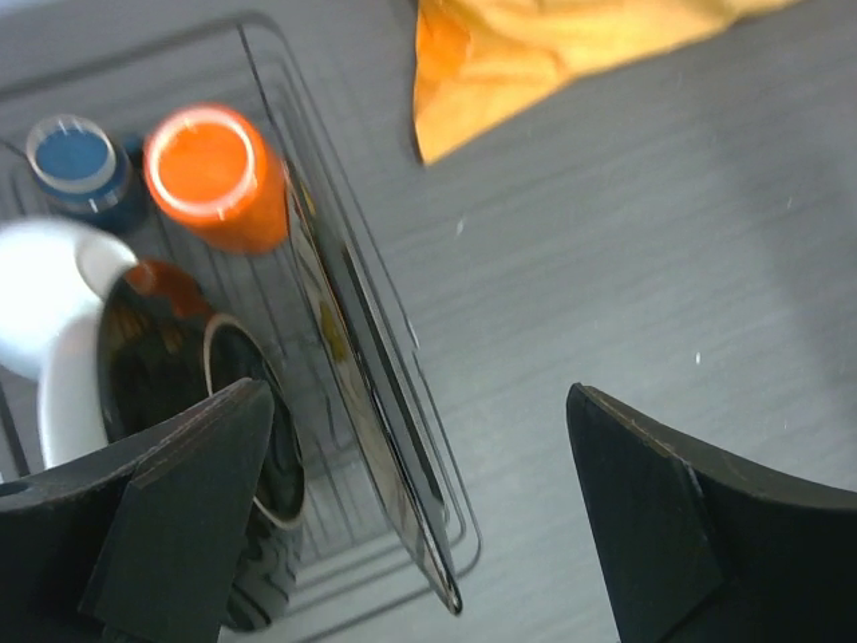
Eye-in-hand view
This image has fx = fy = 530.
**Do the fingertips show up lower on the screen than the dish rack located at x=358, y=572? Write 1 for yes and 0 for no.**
0

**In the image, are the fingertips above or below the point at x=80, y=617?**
above

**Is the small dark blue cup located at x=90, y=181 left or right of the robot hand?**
left

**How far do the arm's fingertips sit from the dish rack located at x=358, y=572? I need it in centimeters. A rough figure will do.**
34 cm

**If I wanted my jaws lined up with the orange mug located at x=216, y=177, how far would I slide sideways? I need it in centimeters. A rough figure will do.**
14 cm to the left

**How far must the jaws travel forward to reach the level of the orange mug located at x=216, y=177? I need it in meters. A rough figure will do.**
0.22 m

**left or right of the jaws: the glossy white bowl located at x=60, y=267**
left

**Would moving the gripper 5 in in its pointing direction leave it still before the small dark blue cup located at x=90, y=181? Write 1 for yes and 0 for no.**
1

